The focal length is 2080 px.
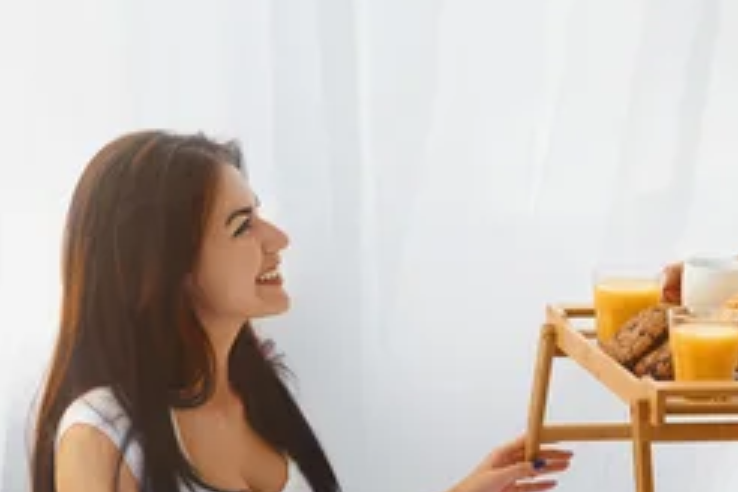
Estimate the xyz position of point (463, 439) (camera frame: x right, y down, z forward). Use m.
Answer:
(0.12, 0.25, 2.65)

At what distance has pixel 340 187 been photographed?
248 centimetres

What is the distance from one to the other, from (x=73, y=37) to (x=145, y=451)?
0.45 meters

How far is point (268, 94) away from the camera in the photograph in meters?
2.36

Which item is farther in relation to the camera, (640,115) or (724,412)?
(640,115)

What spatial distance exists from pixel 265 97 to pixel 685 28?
0.76 meters

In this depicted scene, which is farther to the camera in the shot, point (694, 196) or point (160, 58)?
point (694, 196)

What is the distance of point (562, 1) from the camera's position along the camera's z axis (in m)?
2.77

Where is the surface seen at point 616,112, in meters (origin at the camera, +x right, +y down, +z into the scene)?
(0.33, -0.18, 2.78)

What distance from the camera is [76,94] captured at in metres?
2.22

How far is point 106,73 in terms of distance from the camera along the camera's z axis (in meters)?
2.23

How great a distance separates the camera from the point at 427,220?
257 cm

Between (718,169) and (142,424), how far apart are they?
124cm

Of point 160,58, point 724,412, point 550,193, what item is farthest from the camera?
point 550,193

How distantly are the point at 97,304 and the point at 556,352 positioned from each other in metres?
0.50

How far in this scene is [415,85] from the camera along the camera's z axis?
8.24ft

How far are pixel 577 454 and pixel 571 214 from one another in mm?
325

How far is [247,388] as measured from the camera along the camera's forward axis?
2253 mm

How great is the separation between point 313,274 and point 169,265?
38cm

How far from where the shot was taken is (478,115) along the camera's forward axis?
260 centimetres

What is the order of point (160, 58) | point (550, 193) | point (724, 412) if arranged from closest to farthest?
point (724, 412) < point (160, 58) < point (550, 193)

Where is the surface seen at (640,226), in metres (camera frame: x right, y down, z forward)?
(0.37, -0.03, 2.83)

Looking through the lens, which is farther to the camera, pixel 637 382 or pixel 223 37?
pixel 223 37
